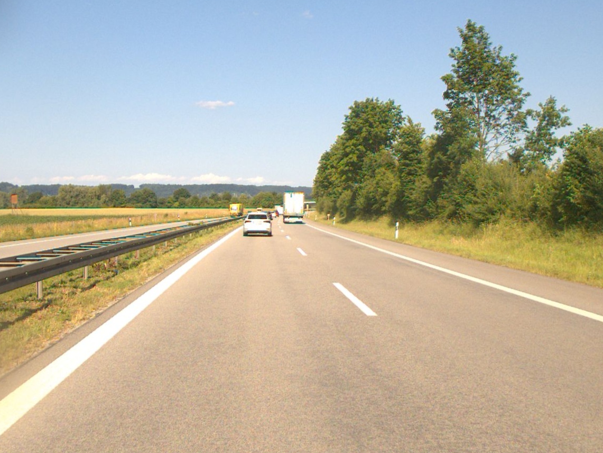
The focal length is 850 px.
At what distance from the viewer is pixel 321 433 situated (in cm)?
594

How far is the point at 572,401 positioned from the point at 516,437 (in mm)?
1532

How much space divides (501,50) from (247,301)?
1650 inches

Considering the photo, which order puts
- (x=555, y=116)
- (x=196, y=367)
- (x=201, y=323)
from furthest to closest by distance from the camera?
(x=555, y=116) → (x=201, y=323) → (x=196, y=367)

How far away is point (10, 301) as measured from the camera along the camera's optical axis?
13.6 metres

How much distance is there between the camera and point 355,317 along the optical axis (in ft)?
41.1

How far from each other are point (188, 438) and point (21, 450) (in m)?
1.10

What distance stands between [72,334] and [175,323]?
157 centimetres

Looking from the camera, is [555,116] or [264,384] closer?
[264,384]

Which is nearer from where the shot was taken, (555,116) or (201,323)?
(201,323)

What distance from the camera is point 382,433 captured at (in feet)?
20.1

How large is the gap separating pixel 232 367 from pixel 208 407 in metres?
1.70

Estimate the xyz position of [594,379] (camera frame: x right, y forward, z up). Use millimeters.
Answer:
(2777, 8232, -1385)

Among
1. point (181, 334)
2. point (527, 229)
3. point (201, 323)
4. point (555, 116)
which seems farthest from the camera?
point (555, 116)

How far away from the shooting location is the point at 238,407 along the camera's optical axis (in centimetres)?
672

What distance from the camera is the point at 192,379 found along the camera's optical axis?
791 cm

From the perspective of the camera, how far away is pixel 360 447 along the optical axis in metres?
5.70

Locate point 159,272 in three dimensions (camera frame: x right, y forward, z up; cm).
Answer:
(-353, 2122, -109)

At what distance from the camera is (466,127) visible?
172 feet

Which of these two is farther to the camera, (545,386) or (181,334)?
(181,334)

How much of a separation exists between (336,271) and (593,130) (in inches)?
624

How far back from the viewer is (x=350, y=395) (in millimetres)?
7278

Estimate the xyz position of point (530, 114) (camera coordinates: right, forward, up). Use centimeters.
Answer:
(1378, 5176, 642)
